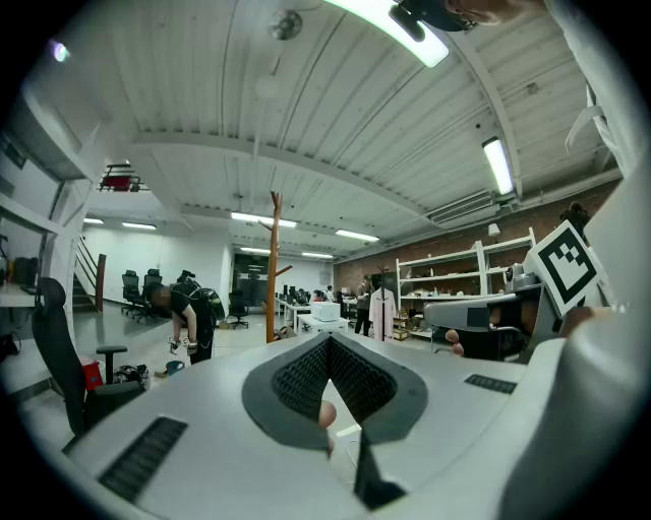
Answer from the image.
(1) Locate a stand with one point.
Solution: <272, 265>
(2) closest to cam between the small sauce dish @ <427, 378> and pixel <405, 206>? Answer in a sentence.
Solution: I don't see a small sauce dish.
